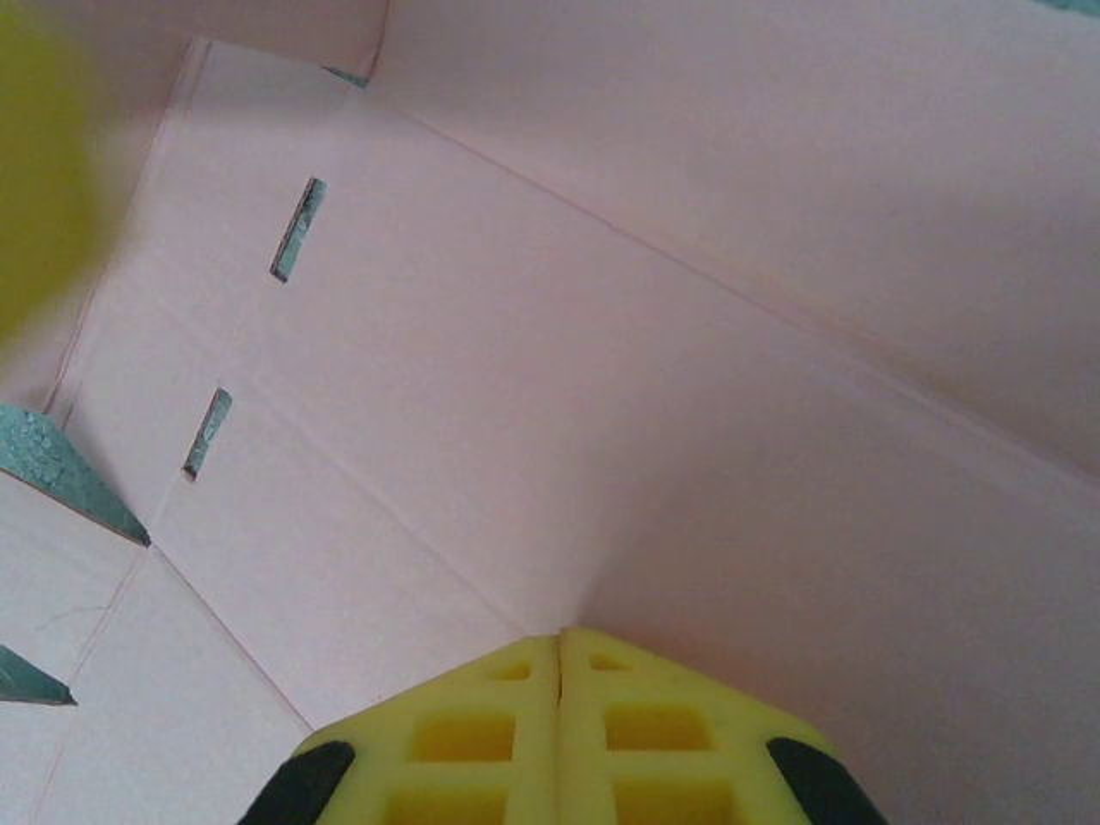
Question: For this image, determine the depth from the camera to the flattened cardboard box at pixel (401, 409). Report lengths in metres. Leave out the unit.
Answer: 0.114

